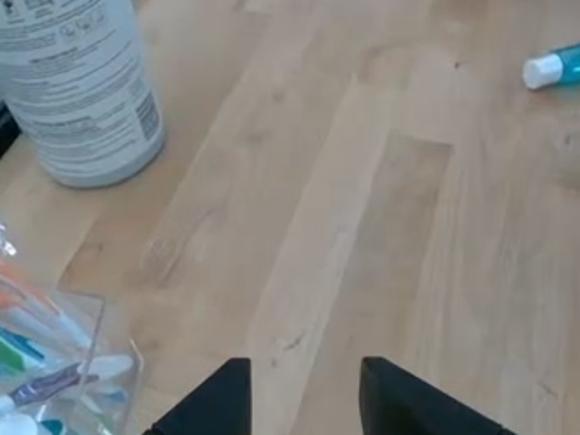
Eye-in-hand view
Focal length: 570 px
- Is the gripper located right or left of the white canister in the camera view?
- Right
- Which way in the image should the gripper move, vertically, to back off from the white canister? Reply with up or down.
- Down
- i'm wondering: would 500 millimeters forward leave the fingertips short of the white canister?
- No
